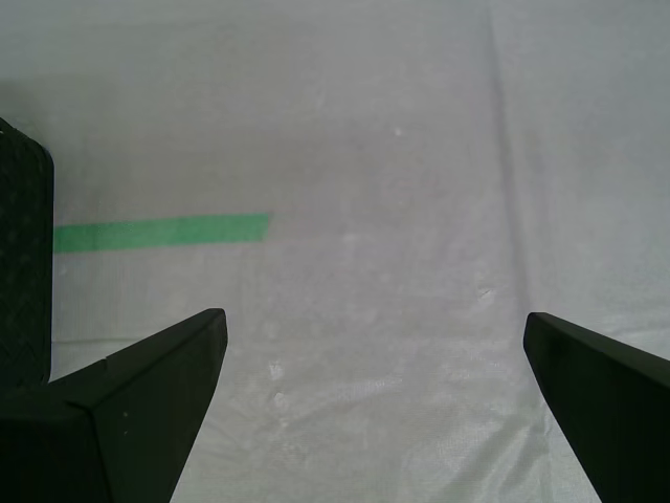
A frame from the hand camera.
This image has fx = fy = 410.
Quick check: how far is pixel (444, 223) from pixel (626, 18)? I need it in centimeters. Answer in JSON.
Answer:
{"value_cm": 20.8}
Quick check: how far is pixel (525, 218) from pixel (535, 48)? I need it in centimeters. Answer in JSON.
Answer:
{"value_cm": 12.6}
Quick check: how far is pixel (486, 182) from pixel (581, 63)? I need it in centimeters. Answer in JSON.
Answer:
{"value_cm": 11.6}
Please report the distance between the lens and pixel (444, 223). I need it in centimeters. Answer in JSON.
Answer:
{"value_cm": 27.0}
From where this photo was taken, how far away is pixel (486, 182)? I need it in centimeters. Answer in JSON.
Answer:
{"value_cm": 27.4}
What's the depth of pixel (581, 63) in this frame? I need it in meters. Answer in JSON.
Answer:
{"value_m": 0.287}
